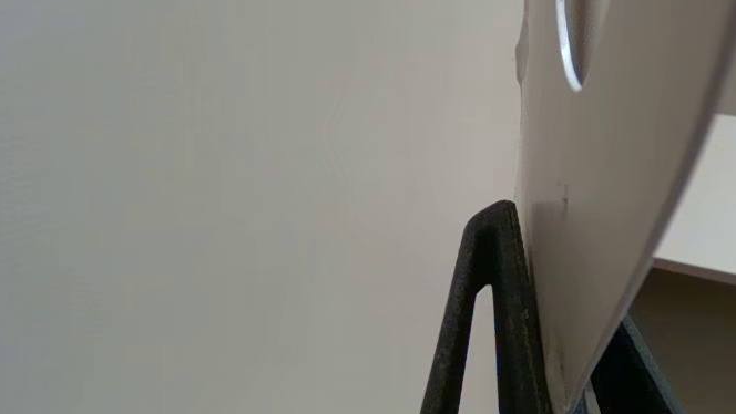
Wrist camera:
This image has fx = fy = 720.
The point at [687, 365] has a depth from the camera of 1.21 metres.
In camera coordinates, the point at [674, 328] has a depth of 1.28 metres.
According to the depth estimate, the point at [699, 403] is 1.14 metres from the camera.
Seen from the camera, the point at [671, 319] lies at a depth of 1.30 metres.
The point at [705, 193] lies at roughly 1.05 metres from the camera.
